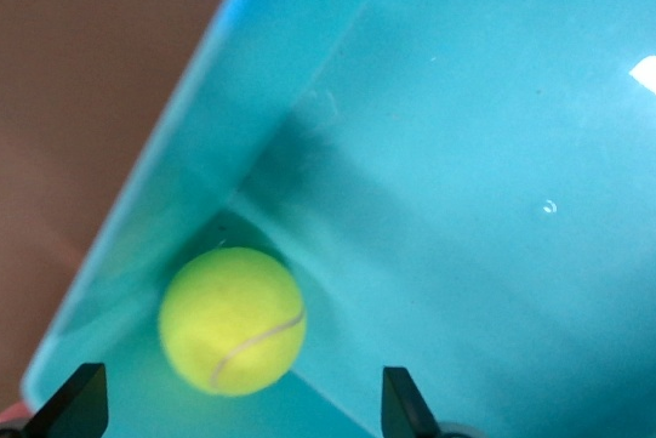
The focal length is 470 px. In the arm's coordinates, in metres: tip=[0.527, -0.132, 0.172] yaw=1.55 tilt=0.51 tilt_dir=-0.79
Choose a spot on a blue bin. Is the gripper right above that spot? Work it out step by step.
Blue bin: pixel (412, 112)
Spot straight below the gripper: (328, 231)
Error right in the image ≈ 0.036 m
Error up in the image ≈ 0.066 m
Image right, in the arm's axes = (cos(yaw), sin(yaw)) = (cos(1.55), sin(1.55)) = (0.021, 1.000)
Image up, in the arm's axes = (-sin(yaw), cos(yaw)) = (-1.000, 0.021)
Move = error right × image right + error up × image up = 0.036 × (0.021, 1.000) + 0.066 × (-1.000, 0.021) = (-0.065, 0.037) m
Target = tip + move = (0.527, -0.132) + (-0.065, 0.037) = (0.462, -0.095) m
Length of the move = √((-0.065)² + 0.037²) = 0.075 m
Lined up (within 0.02 m)? 0.075 ≥ 0.02, so no
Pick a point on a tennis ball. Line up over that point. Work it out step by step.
Tennis ball: pixel (232, 316)
Spot straight below the gripper: (328, 231)
Error right in the image ≈ -0.026 m
Error up in the image ≈ -0.013 m
Image right, in the arm's axes = (cos(yaw), sin(yaw)) = (cos(1.55), sin(1.55)) = (0.021, 1.000)
Image up, in the arm's axes = (-sin(yaw), cos(yaw)) = (-1.000, 0.021)
Move = error right × image right + error up × image up = -0.026 × (0.021, 1.000) + (-0.013) × (-1.000, 0.021) = (0.012, -0.026) m
Target = tip + move = (0.527, -0.132) + (0.012, -0.026) = (0.539, -0.158) m
Length of the move = √(0.012² + (-0.026)²) = 0.029 m
Lined up before moving (within 0.02 m)? 0.029 ≥ 0.02, so no
